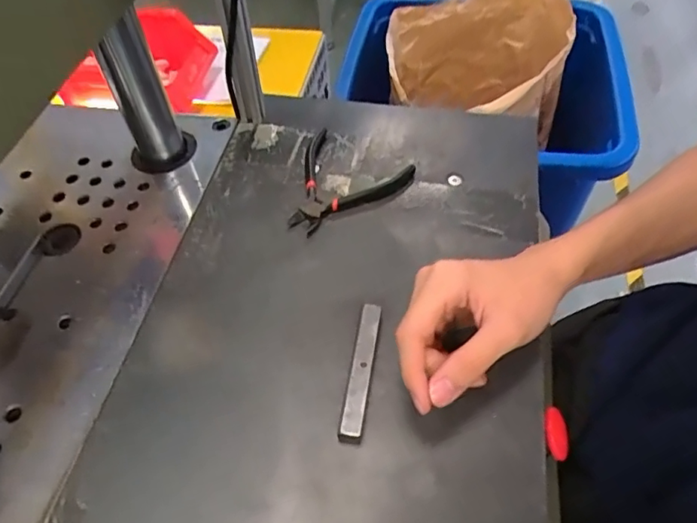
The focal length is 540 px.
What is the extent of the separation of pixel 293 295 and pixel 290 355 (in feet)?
0.185

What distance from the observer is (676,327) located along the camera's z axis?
0.492 metres

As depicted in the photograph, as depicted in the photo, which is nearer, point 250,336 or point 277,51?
point 250,336

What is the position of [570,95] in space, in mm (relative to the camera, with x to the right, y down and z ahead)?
(408, -305, 1000)

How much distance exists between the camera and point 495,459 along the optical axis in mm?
346

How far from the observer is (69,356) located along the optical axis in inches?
15.94

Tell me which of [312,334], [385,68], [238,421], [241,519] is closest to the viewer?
[241,519]

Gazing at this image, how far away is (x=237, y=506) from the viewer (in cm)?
33.4

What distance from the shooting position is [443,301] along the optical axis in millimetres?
330

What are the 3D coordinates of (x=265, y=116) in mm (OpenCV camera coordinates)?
(-86, -151, 566)

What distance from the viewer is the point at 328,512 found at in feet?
1.075

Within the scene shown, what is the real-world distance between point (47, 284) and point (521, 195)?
40.4 centimetres

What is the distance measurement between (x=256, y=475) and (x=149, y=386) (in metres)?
0.100

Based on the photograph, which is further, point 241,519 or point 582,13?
point 582,13

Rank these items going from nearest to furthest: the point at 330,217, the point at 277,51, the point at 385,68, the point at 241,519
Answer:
the point at 241,519 < the point at 330,217 < the point at 277,51 < the point at 385,68

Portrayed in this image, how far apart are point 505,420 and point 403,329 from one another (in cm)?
10.8

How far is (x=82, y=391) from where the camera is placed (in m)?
0.385

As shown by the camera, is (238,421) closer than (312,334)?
Yes

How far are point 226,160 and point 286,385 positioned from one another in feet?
0.793

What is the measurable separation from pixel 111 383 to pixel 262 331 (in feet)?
0.368

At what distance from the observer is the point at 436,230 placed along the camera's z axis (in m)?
0.469

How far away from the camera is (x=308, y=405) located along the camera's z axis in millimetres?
375

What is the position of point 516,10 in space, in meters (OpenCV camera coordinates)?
(0.333, -0.498, 1.078)
